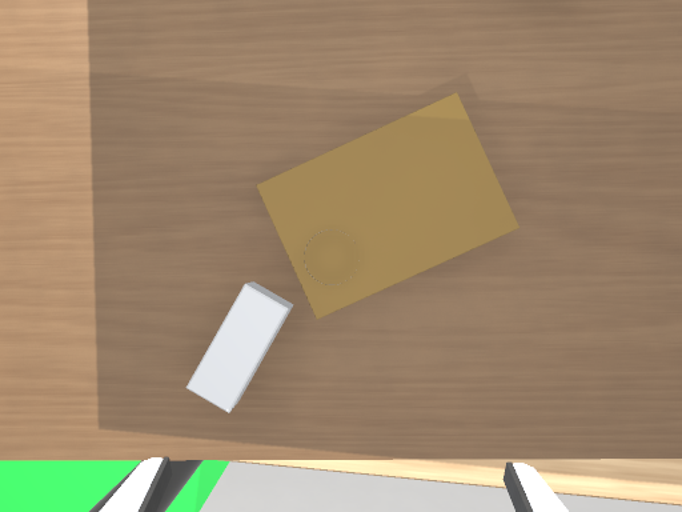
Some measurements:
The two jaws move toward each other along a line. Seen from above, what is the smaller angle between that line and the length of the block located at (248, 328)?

61 deg

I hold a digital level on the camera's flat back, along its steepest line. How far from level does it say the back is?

2 deg

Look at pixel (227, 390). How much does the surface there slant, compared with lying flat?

0 deg

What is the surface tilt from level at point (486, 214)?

0 deg

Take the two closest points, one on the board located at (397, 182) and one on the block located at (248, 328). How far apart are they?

0.011 m

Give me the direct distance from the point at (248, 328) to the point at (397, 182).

0.131 m

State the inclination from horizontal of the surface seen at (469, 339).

0 deg

